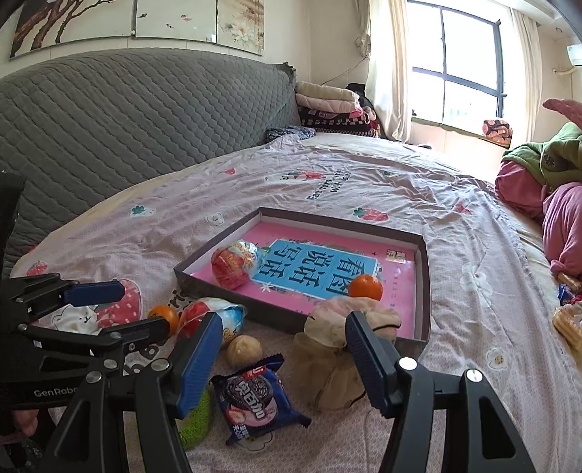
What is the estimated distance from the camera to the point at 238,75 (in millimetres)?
1123

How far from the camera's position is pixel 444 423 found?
0.409 feet

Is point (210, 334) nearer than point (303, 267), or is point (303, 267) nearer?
point (210, 334)

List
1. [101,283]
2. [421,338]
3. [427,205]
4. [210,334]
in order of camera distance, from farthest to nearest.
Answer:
[427,205], [421,338], [101,283], [210,334]

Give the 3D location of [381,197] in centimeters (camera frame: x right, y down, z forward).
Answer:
(22.5, -10.0, 57.2)

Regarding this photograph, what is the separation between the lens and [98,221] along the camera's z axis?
1.475 ft

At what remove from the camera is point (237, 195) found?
55.9 centimetres

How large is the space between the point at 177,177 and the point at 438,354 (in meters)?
0.84

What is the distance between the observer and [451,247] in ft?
1.24

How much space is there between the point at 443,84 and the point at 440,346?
3.60 meters

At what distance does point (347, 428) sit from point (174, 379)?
0.502ft

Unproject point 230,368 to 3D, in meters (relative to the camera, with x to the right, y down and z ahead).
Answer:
(-0.056, 0.122, 0.196)

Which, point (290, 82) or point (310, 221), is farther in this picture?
point (290, 82)

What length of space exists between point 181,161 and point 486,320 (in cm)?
104.3

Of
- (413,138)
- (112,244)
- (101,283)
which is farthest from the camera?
(413,138)

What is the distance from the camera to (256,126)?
1313 mm

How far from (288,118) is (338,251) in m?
1.57

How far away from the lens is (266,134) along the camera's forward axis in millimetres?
1406

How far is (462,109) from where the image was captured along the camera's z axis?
235.2cm

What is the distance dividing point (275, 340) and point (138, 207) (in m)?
0.51

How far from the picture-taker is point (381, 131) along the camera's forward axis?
2268 millimetres

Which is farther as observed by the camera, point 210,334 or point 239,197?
point 239,197

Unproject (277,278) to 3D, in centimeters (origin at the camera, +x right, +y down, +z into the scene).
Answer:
(-1.7, 5.5, 31.3)
